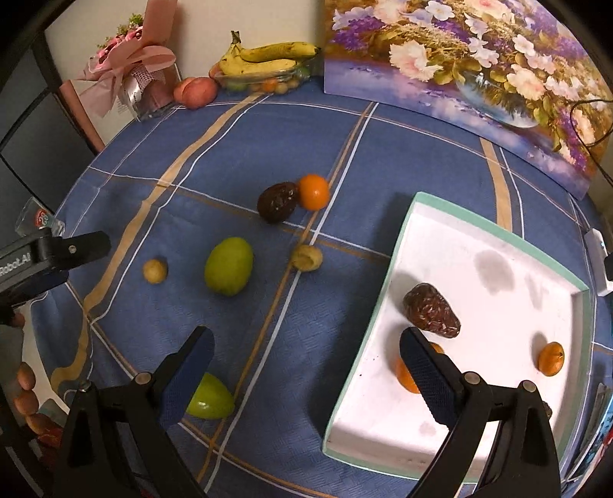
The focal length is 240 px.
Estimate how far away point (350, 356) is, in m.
0.169
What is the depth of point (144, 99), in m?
0.346
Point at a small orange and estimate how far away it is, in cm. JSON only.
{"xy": [313, 189], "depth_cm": 20.7}
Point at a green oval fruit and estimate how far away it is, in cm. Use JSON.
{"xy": [228, 267], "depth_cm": 17.6}
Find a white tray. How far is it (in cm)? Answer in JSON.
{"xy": [399, 433], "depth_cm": 13.6}
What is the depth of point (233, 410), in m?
0.148
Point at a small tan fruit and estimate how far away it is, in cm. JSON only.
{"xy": [154, 270], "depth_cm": 19.8}
